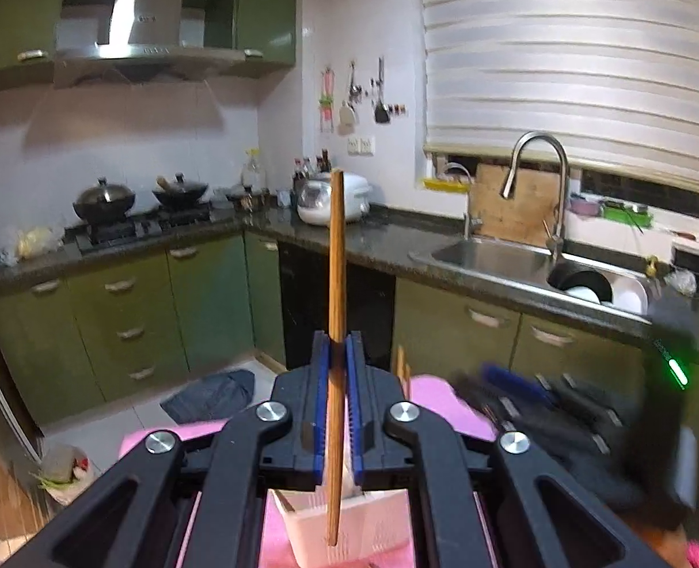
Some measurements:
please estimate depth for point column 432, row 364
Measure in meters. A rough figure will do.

1.08 meters

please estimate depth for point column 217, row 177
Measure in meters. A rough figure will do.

2.02 meters

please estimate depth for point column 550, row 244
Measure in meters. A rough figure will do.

1.08 meters

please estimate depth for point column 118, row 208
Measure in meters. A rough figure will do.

1.32 meters

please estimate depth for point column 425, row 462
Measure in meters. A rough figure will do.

0.07 meters

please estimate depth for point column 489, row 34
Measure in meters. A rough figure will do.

1.16 meters

